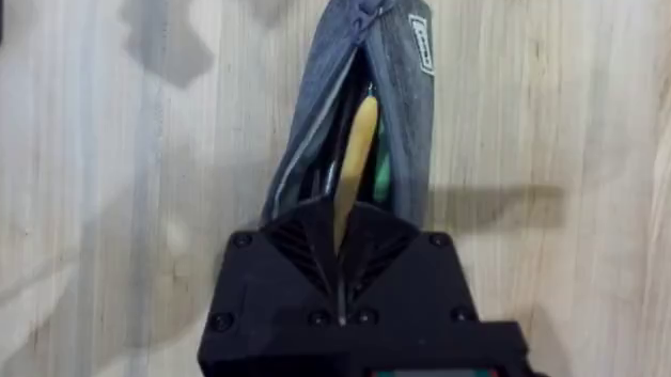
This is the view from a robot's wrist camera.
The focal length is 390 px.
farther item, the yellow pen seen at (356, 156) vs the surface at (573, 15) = the surface at (573, 15)
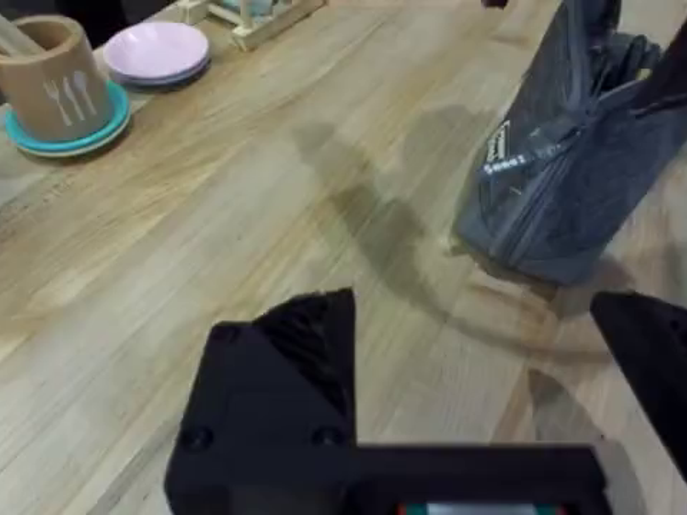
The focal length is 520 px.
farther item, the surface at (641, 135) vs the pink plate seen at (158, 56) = the pink plate seen at (158, 56)
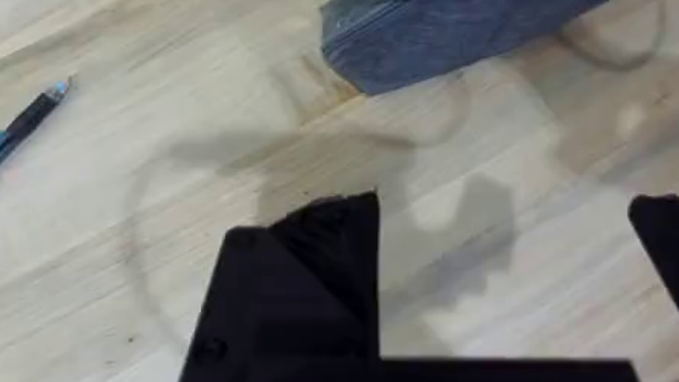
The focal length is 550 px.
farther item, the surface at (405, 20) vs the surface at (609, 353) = the surface at (609, 353)
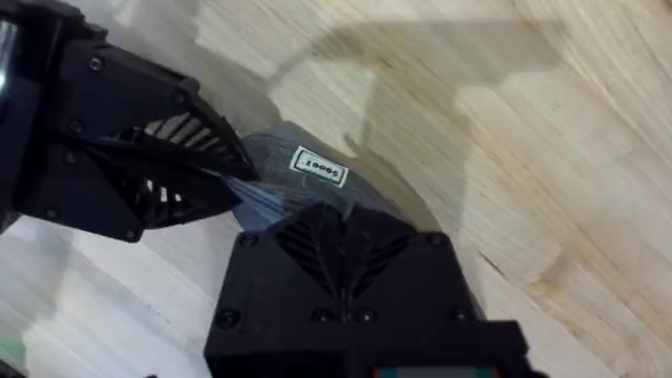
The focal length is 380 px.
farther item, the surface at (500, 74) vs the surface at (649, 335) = the surface at (649, 335)
